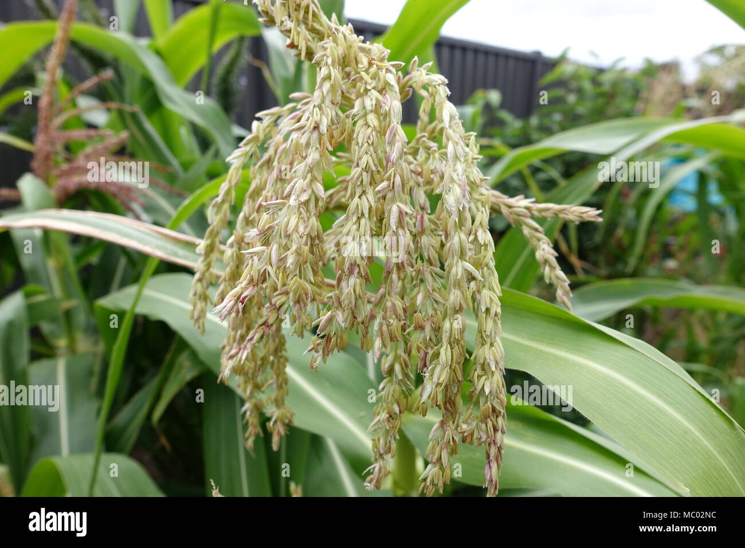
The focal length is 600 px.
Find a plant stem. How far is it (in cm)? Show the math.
Location: (404, 468)
Edges: (402, 431), (405, 496)
Span in the image = √((405 − 402)² + (496 − 431)²) = 65 px
True span ≈ 4.2 cm
Depth = focal length × true span ÷ span in the image = 600 × 4.2 ÷ 65 = 38.8 cm
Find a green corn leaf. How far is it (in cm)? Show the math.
Location: (79, 478)
Edges: (28, 476), (156, 485)
Span in the image = √((156 − 28)² + (485 − 476)²) = 128 px
True span ≈ 9.9 cm
Depth = focal length × true span ÷ span in the image = 600 × 9.9 ÷ 128 = 46.4 cm
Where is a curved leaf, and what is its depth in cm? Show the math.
Location: (551, 458)
Edges: (403, 427), (675, 494)
Span in the image = √((675 − 403)² + (494 − 427)²) = 280 px
True span ≈ 16.1 cm
Depth = focal length × true span ÷ span in the image = 600 × 16.1 ÷ 280 = 34.5 cm
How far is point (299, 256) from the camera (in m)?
0.245
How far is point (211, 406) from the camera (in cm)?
48.3
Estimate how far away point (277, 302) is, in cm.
26.4
